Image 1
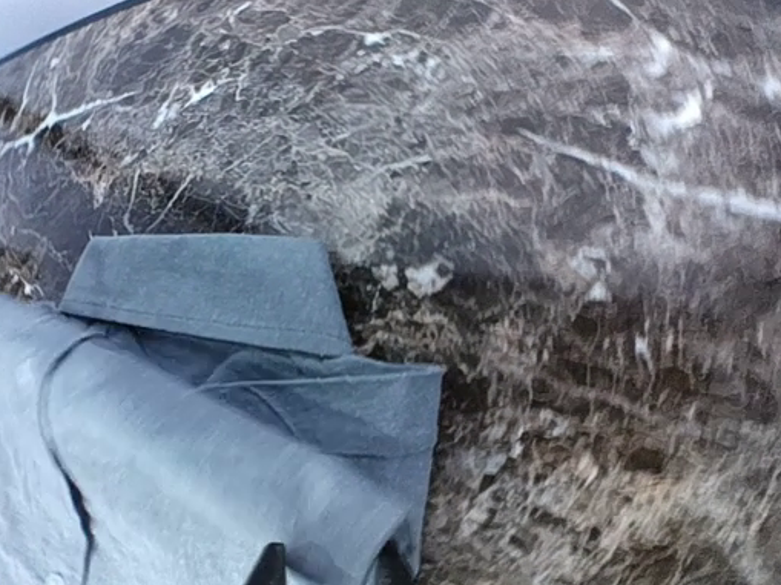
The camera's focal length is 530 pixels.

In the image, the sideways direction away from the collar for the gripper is right.
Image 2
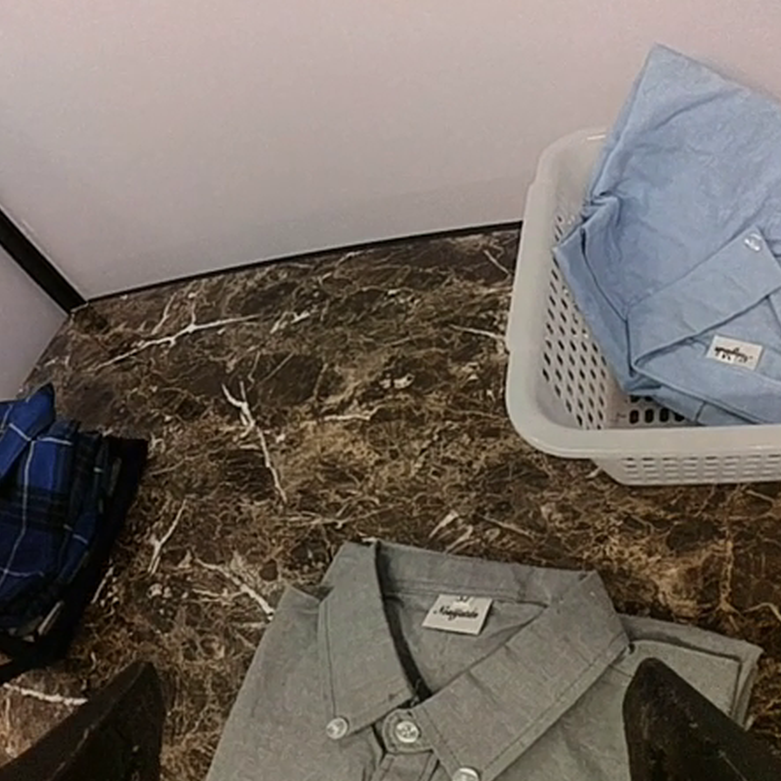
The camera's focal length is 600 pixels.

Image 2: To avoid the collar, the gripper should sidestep left.
